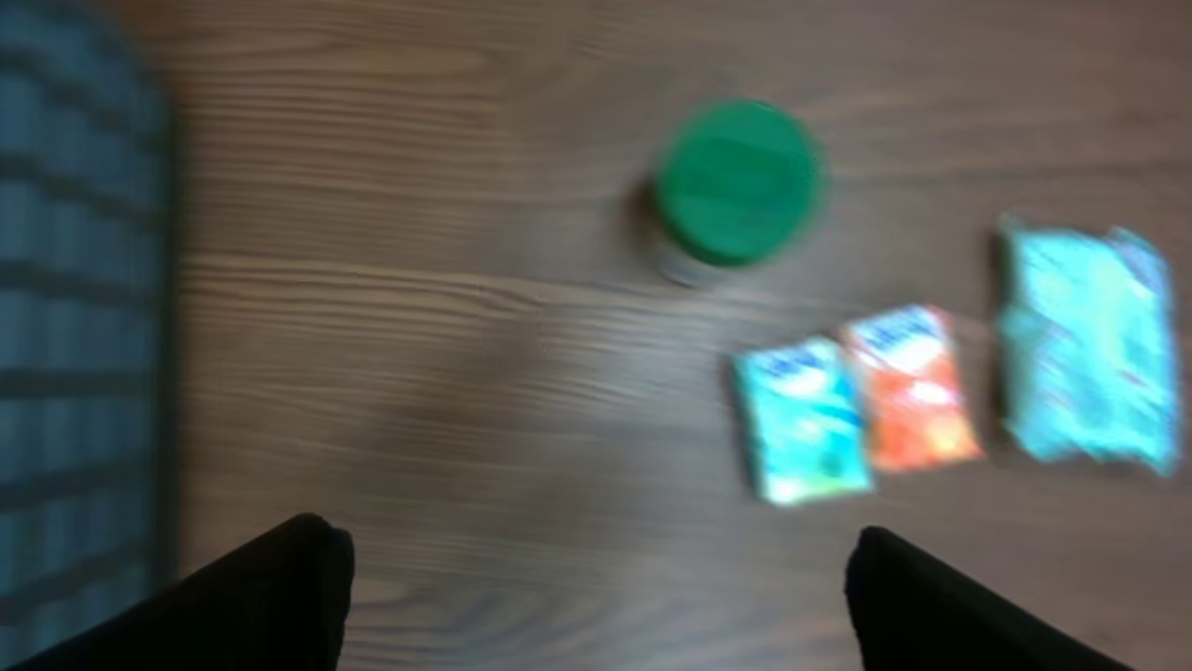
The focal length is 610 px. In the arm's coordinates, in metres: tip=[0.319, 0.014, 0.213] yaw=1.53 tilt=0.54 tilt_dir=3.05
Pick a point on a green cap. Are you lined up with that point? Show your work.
Green cap: at (742, 178)
Where the gripper would land: (581, 437)
Error right in the picture ≈ 0.062 m
Error up in the picture ≈ 0.110 m
Picture right, in the arm's axes = (cos(yaw), sin(yaw)) = (cos(1.53), sin(1.53)) = (0.041, 0.999)
Picture up, in the arm's axes = (-sin(yaw), cos(yaw)) = (-0.999, 0.041)
Move = error right · picture right + error up · picture up = 0.062 · (0.041, 0.999) + 0.110 · (-0.999, 0.041) = (-0.107, 0.066) m
Goal = tip + move = (0.319, 0.014) + (-0.107, 0.066) = (0.212, 0.080) m
Length of the move = √((-0.107)² + 0.066²) = 0.126 m
Lined up (within 0.02 m)? 0.126 ≥ 0.02, so no
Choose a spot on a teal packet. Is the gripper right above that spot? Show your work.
Teal packet: at (796, 390)
Where the gripper would land: (581, 437)
Error right in the picture ≈ 0.103 m
Error up in the picture ≈ 0.026 m
Picture right, in the arm's axes = (cos(yaw), sin(yaw)) = (cos(1.53), sin(1.53)) = (0.041, 0.999)
Picture up, in the arm's axes = (-sin(yaw), cos(yaw)) = (-0.999, 0.041)
Move = error right · picture right + error up · picture up = 0.103 · (0.041, 0.999) + 0.026 · (-0.999, 0.041) = (-0.022, 0.104) m
Goal = tip + move = (0.319, 0.014) + (-0.022, 0.104) = (0.297, 0.118) m
Length of the move = √((-0.022)² + 0.104²) = 0.106 m
Lined up (within 0.02 m)? 0.106 ≥ 0.02, so no
